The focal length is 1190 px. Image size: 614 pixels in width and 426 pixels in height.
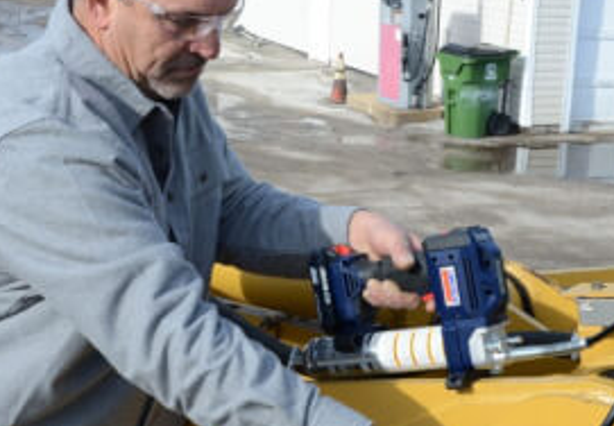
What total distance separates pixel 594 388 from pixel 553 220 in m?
8.74

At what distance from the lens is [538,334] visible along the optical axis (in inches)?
88.9

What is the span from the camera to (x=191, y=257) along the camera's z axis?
2479 millimetres

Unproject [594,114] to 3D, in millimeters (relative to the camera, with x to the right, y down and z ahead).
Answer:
(3650, -1248, 15151)

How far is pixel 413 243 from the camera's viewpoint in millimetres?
2647

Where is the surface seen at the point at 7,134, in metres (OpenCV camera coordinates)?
(-0.50, -0.13, 1.98)

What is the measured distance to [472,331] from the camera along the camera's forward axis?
7.10ft

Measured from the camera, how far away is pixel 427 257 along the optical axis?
7.32 ft

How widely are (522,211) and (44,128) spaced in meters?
9.21

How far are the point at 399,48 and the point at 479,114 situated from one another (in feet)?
6.80

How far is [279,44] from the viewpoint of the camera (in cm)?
2419

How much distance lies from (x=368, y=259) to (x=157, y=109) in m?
0.60

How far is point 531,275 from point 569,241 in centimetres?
704

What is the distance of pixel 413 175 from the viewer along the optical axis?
12.4m

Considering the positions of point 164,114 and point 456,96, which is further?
point 456,96

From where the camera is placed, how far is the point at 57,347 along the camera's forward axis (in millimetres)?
2089

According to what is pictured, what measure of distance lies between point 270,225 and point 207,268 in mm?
280

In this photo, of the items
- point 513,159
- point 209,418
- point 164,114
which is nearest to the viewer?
point 209,418

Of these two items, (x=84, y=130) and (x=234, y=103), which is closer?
(x=84, y=130)

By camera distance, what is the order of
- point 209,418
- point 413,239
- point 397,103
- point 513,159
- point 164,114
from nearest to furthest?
point 209,418 → point 164,114 → point 413,239 → point 513,159 → point 397,103

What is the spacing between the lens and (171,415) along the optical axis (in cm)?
231

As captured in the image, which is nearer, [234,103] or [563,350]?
[563,350]

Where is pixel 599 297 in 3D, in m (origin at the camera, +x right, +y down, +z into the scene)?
(0.73, 0.21, 2.99)
